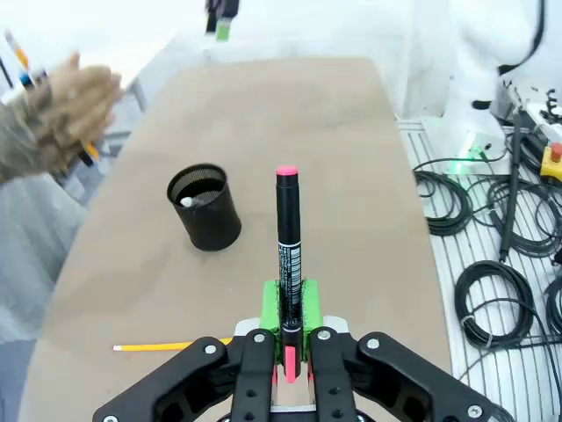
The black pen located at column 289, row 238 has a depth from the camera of 12.1 cm.
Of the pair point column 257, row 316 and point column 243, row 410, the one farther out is point column 257, row 316.
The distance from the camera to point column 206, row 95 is 74.3 cm.
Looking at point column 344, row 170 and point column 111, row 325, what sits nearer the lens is point column 111, row 325.
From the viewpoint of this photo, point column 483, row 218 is 59.4 cm away.
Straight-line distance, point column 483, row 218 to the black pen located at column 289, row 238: 64.4 cm.
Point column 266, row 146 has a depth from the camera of 58.5 cm.
